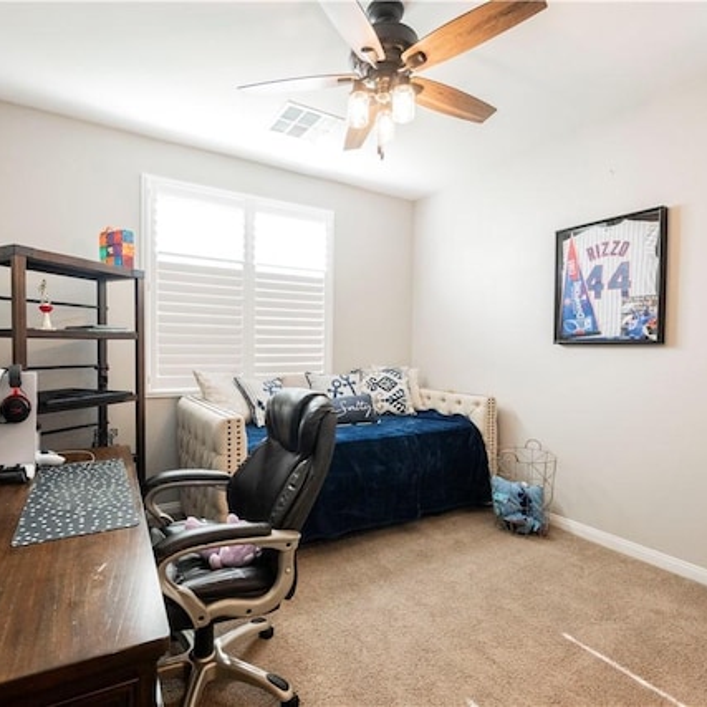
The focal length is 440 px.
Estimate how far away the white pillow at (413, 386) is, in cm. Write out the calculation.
Edges: (410, 367), (420, 410)
Physical span ≈ 38.0 cm
Span in pixels = √((420 − 410)² + (410 − 367)²) = 44 px
Depth = focal length × physical span ÷ span in pixels = 440 × 38.0 ÷ 44 = 380.0 cm
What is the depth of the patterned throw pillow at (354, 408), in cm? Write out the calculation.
Edges: (333, 409), (375, 409)
Physical span ≈ 30.1 cm
Span in pixels = 375 − 333 = 42 px
Depth = focal length × physical span ÷ span in pixels = 440 × 30.1 ÷ 42 = 315.3 cm
